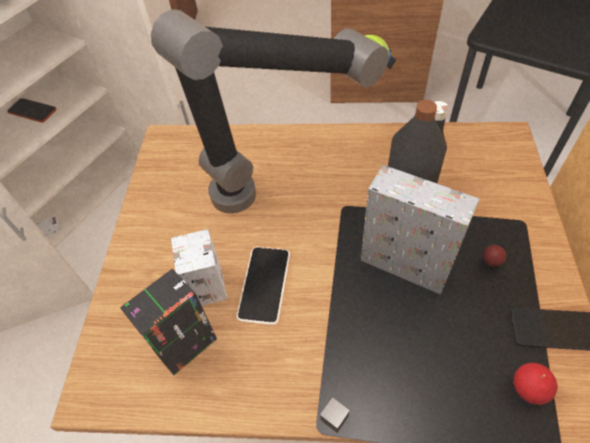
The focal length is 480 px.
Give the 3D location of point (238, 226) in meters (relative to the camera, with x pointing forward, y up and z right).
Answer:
(0.992, -0.010, -0.116)

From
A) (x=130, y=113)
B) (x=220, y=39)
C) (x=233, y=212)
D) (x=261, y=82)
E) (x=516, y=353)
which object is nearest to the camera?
(x=220, y=39)

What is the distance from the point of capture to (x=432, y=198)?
0.733m

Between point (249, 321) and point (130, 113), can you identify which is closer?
point (249, 321)

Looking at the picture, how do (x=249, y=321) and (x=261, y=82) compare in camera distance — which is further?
(x=261, y=82)

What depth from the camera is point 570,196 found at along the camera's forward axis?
47.62 inches

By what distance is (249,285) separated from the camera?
90.1 cm

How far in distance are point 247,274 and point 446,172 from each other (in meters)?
0.485

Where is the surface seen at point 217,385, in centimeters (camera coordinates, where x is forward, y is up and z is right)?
(80.3, -27.2, -12.9)

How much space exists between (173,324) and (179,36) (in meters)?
0.418

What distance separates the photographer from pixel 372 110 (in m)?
2.088

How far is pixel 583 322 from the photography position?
2.690ft

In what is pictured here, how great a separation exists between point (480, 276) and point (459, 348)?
5.95 inches

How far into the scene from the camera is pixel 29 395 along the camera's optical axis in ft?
4.724

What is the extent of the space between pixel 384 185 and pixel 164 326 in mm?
393

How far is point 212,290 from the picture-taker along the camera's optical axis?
0.855 metres

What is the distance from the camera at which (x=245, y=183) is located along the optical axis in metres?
0.971
